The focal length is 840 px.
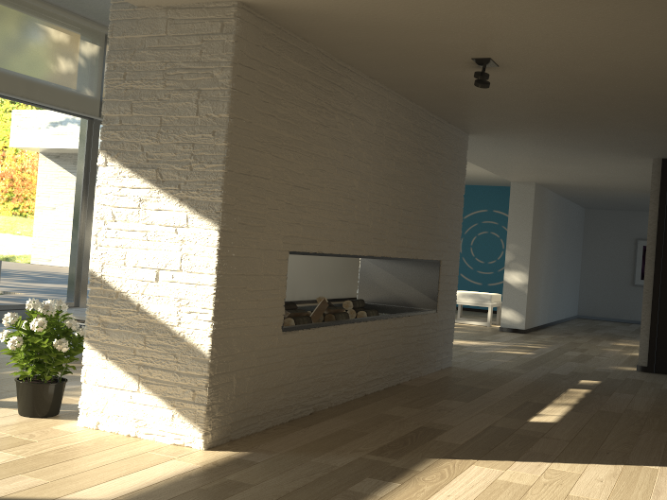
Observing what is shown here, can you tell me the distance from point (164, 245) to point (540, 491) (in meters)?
1.91

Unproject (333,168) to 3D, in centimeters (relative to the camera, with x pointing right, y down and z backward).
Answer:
(0, -45, -463)

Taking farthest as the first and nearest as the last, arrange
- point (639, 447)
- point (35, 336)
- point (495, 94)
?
1. point (495, 94)
2. point (639, 447)
3. point (35, 336)

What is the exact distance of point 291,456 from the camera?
3635 millimetres

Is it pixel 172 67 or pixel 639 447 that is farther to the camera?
pixel 639 447

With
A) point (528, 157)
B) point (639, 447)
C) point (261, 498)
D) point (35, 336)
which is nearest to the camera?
point (261, 498)

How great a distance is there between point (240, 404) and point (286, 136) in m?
1.31

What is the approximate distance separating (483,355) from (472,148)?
1.97 m

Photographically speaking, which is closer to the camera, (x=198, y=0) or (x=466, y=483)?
(x=466, y=483)

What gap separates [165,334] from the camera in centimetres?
374

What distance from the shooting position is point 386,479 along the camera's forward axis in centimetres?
338

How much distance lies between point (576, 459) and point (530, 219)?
7.06 metres

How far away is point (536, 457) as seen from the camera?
3.94 meters

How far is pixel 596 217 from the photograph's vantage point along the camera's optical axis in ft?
48.4

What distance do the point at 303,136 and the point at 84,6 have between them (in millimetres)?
4731

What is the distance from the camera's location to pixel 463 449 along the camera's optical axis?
401cm

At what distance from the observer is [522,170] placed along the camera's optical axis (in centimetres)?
946

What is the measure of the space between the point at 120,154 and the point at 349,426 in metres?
1.78

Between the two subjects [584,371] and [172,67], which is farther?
[584,371]

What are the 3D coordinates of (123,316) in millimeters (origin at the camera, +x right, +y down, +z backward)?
(-955, 301, -3837)

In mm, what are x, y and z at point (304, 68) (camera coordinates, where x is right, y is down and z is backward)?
(-149, -922, -4254)

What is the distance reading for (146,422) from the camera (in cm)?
377

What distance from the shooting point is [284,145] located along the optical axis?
411 centimetres
